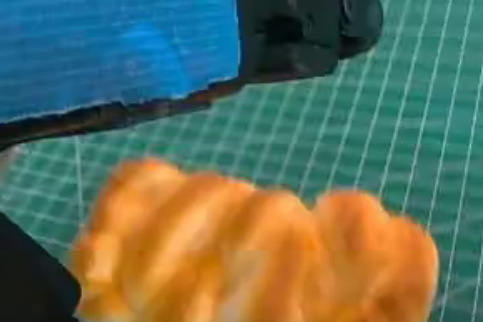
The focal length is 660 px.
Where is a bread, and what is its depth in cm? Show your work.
Location: (209, 272)
Endpoints: (69, 255), (428, 310)
Span in pixels = √((428 - 69)² + (310 - 255)²) = 363 px
Physical span ≈ 10.7 cm
Depth = focal length · physical span / span in pixels = 660 · 10.7 / 363 = 19.5 cm
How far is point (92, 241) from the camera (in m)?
0.201
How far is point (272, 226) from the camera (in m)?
0.189
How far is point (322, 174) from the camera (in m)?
0.252
